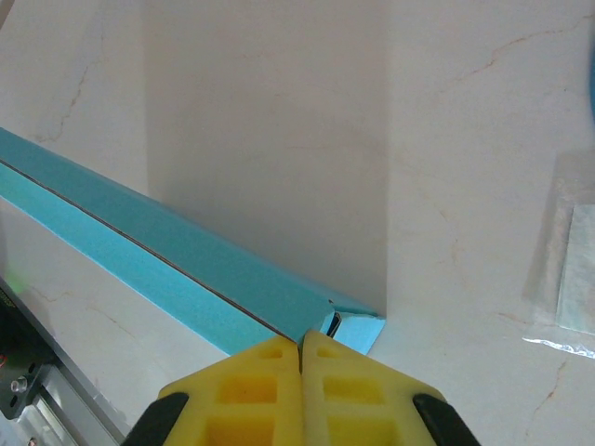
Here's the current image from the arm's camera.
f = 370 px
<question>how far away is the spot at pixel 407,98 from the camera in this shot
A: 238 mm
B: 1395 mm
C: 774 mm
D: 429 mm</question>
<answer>A: 238 mm</answer>
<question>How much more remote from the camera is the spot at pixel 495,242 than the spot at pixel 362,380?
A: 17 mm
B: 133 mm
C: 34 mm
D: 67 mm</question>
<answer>B: 133 mm</answer>
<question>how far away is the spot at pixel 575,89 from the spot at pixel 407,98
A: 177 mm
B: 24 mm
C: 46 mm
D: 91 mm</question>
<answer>D: 91 mm</answer>
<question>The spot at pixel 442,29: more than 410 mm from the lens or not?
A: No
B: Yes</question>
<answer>A: No</answer>
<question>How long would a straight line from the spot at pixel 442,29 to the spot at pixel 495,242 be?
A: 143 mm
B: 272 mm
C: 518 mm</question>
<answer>A: 143 mm</answer>
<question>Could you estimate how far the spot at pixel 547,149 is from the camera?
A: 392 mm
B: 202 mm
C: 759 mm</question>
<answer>B: 202 mm</answer>
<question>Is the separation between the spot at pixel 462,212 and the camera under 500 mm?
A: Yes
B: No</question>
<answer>A: Yes</answer>
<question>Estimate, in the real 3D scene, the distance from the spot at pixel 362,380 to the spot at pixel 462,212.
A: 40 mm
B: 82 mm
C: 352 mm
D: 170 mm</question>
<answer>D: 170 mm</answer>
